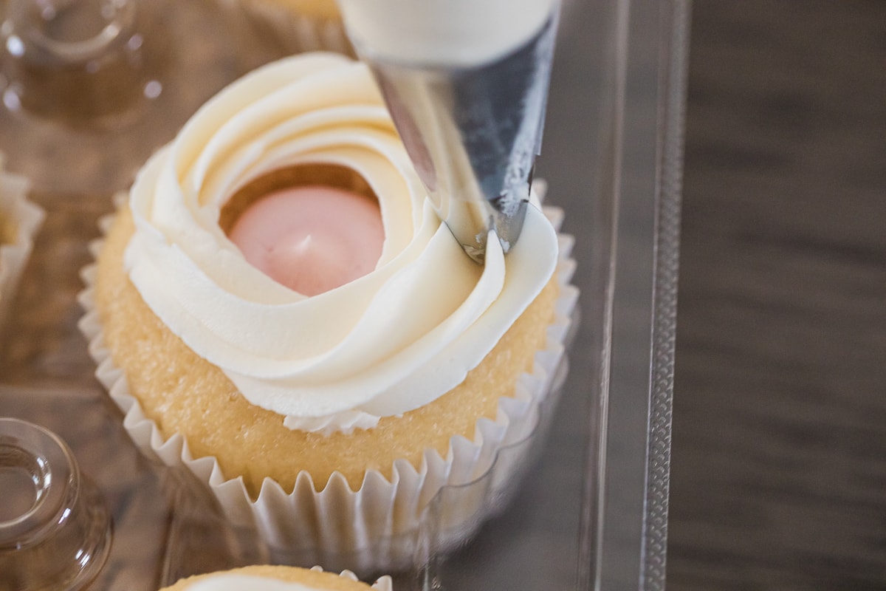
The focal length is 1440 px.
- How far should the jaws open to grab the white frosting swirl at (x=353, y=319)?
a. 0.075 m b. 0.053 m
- b
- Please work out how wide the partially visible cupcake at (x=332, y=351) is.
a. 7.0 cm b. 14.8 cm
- a
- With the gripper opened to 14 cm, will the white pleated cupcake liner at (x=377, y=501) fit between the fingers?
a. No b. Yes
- b
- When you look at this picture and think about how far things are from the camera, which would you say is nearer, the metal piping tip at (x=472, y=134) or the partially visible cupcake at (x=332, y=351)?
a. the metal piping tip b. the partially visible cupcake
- a
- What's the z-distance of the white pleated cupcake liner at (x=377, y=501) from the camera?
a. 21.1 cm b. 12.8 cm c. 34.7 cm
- a
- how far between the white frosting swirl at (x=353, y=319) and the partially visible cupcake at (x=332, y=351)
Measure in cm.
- 0.6 cm
